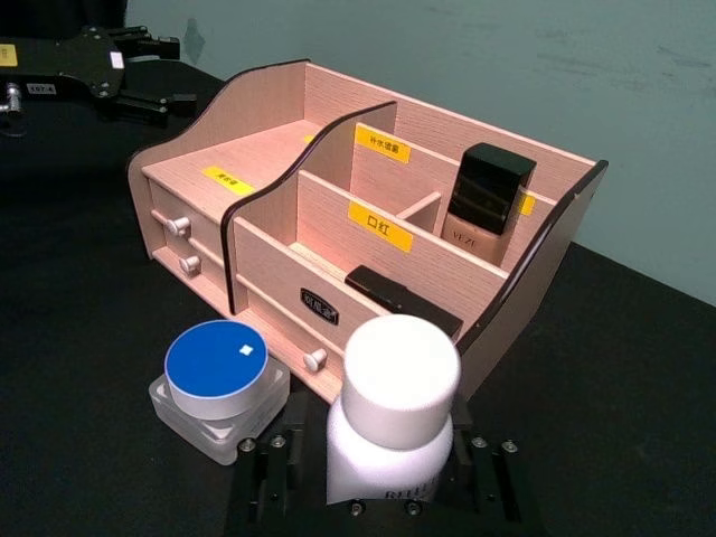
In this image, which is closer: the facial cleanser at pixel x=398, y=403 or pixel x=263, y=403?
Options: pixel x=263, y=403 | the facial cleanser at pixel x=398, y=403
the facial cleanser at pixel x=398, y=403
Work out how far pixel x=168, y=45 is from the camera's viewpoint.
Options: 18.7 cm | 39.4 cm
39.4 cm
Which is the far one, pixel x=275, y=391 or pixel x=41, y=206?
Options: pixel x=41, y=206 | pixel x=275, y=391
pixel x=41, y=206
